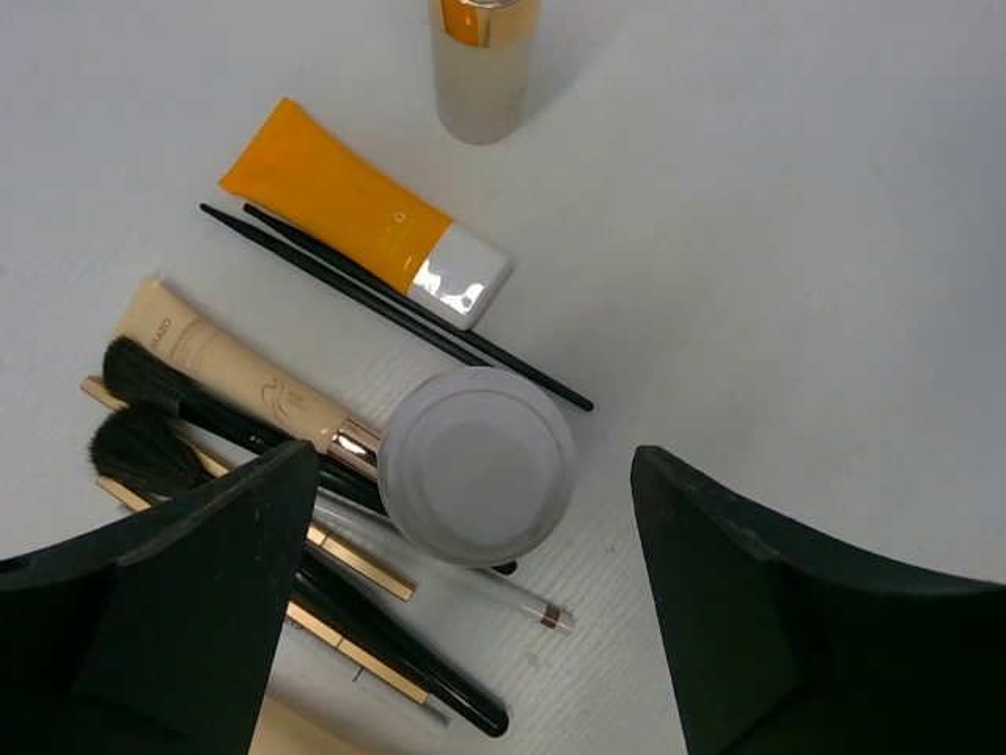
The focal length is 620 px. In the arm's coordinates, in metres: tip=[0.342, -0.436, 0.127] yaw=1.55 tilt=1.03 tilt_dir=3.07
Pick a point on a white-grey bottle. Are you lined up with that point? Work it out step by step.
White-grey bottle: at (473, 489)
Going straight down, the gripper lands at: (473, 456)
Error right in the image ≈ -0.003 m
Error up in the image ≈ -0.007 m
Image right, in the arm's axes = (cos(yaw), sin(yaw)) = (cos(1.55), sin(1.55)) = (0.021, 1.000)
Image up, in the arm's axes = (-sin(yaw), cos(yaw)) = (-1.000, 0.021)
Move = error right × image right + error up × image up = -0.003 × (0.021, 1.000) + (-0.007) × (-1.000, 0.021) = (0.007, -0.003) m
New position = tip + move = (0.342, -0.436) + (0.007, -0.003) = (0.349, -0.439) m
Length of the move = √(0.007² + (-0.003)²) = 0.008 m
Lined up (within 0.02 m)? 0.008 < 0.02, so yes
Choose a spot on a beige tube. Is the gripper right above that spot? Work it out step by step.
Beige tube: at (212, 362)
Going straight down, the gripper lands at: (473, 456)
Error right in the image ≈ -0.094 m
Error up in the image ≈ 0.036 m
Image right, in the arm's axes = (cos(yaw), sin(yaw)) = (cos(1.55), sin(1.55)) = (0.021, 1.000)
Image up, in the arm's axes = (-sin(yaw), cos(yaw)) = (-1.000, 0.021)
Move = error right × image right + error up × image up = -0.094 × (0.021, 1.000) + 0.036 × (-1.000, 0.021) = (-0.038, -0.093) m
New position = tip + move = (0.342, -0.436) + (-0.038, -0.093) = (0.304, -0.529) m
Length of the move = √((-0.038)² + (-0.093)²) = 0.100 m
Lined up (within 0.02 m)? 0.100 ≥ 0.02, so no
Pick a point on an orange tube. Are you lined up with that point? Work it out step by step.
Orange tube: at (338, 189)
Going straight down, the gripper lands at: (473, 456)
Error right in the image ≈ -0.050 m
Error up in the image ≈ 0.104 m
Image right, in the arm's axes = (cos(yaw), sin(yaw)) = (cos(1.55), sin(1.55)) = (0.021, 1.000)
Image up, in the arm's axes = (-sin(yaw), cos(yaw)) = (-1.000, 0.021)
Move = error right × image right + error up × image up = -0.050 × (0.021, 1.000) + 0.104 × (-1.000, 0.021) = (-0.105, -0.048) m
New position = tip + move = (0.342, -0.436) + (-0.105, -0.048) = (0.237, -0.484) m
Length of the move = √((-0.105)² + (-0.048)²) = 0.115 m
Lined up (within 0.02 m)? 0.115 ≥ 0.02, so no
